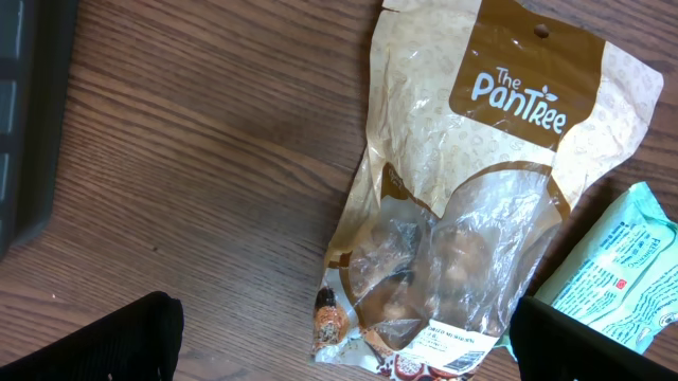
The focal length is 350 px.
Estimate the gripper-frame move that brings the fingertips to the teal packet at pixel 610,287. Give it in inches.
right: 5.9, down: 2.3, forward: 2.9
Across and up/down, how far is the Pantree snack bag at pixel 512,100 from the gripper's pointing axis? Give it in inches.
right: 3.1, up: 1.6
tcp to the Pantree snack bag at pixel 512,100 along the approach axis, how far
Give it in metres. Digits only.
0.090
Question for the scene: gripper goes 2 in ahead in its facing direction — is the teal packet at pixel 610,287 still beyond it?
yep
